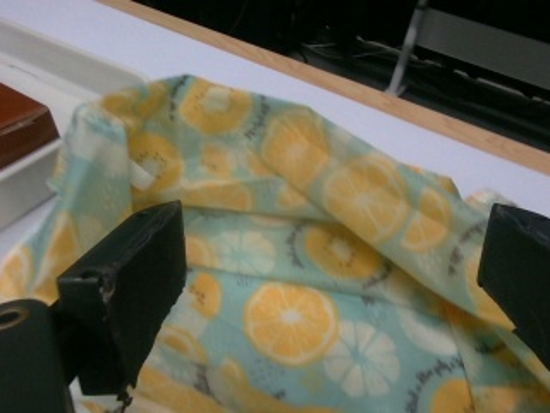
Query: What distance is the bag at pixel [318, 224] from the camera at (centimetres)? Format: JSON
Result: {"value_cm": 25.0}
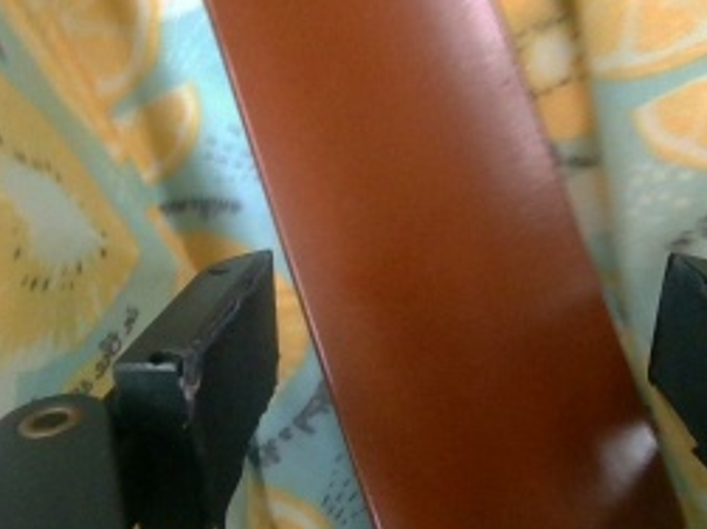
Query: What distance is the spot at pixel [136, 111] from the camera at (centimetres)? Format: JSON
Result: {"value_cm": 15.3}
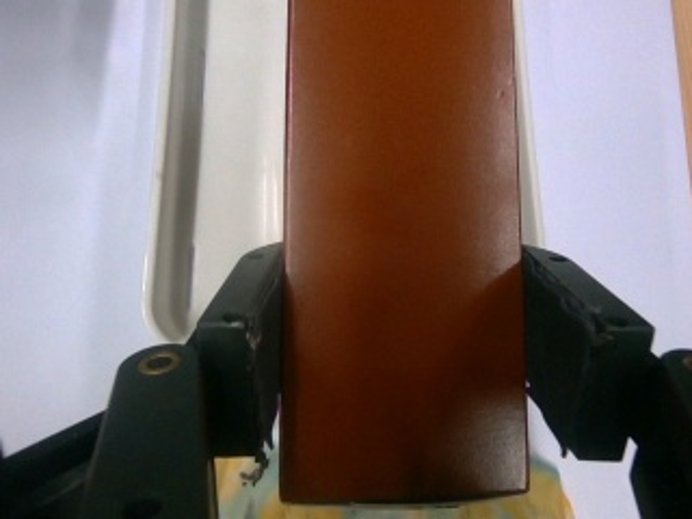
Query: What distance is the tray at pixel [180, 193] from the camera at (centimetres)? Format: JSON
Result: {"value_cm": 25.3}
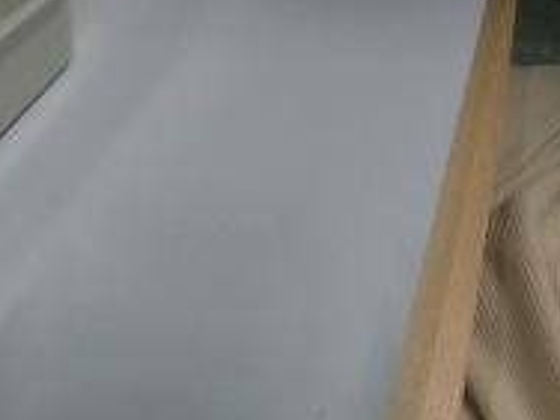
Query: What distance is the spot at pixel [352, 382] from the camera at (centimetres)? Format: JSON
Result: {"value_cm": 16.8}
